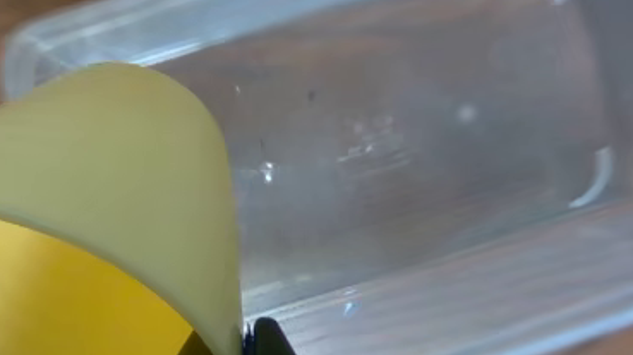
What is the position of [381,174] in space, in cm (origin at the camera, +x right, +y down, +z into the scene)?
(3.6, -0.2, 33.2)

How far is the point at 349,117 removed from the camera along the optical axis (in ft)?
1.07

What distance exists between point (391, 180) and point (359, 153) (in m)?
0.03

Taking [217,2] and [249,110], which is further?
[249,110]

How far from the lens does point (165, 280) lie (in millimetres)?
69

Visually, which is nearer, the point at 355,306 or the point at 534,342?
the point at 355,306

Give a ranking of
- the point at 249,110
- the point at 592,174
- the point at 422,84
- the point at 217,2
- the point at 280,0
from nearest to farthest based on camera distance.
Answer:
the point at 217,2
the point at 280,0
the point at 249,110
the point at 422,84
the point at 592,174

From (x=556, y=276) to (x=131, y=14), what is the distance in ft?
0.95

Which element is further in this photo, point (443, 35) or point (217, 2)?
point (443, 35)

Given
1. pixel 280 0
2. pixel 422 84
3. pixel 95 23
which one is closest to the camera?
pixel 95 23

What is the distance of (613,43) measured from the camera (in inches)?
14.09

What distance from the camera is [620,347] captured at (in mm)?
374

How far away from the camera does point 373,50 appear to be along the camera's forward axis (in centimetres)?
32.5

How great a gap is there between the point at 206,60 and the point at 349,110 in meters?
0.09

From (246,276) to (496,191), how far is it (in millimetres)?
155

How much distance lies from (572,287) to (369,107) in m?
0.17

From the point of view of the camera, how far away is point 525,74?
346mm

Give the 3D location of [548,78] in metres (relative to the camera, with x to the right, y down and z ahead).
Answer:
(0.134, -0.059, 0.350)

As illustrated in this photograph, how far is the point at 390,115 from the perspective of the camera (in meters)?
0.33

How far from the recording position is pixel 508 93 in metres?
0.34

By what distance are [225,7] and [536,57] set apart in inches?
7.69

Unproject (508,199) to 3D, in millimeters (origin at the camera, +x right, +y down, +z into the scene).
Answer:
(111, 13, 349)

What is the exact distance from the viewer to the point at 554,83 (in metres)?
0.35
